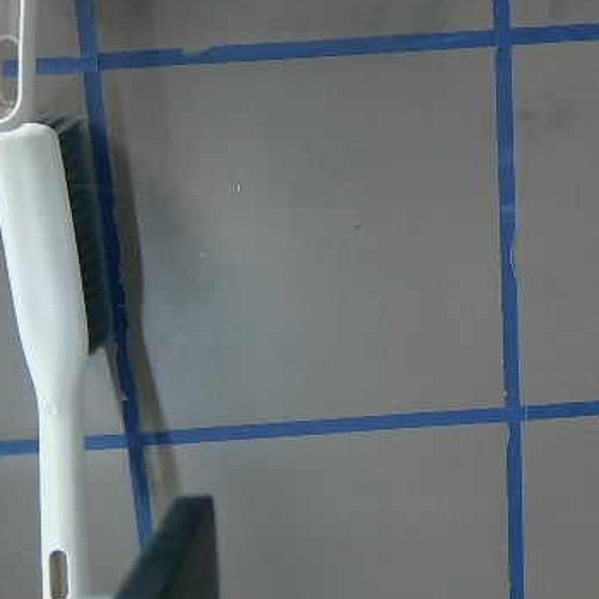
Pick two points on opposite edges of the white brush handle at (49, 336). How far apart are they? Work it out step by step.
True span ≈ 25.9 cm
Endpoints: (24, 126), (81, 596)
Span in the image = √((81 - 24)² + (596 - 126)²) = 473 px
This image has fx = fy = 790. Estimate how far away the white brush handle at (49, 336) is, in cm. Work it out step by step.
Depth = focal length × true span / span in the image = 790 × 25.9 / 473 = 43.3 cm
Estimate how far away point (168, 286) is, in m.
0.492
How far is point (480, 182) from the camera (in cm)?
48.6
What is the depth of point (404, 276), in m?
0.496
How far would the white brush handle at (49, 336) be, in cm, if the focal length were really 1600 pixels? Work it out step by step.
Depth = focal length × true span / span in the image = 1600 × 25.9 / 473 = 87.6 cm
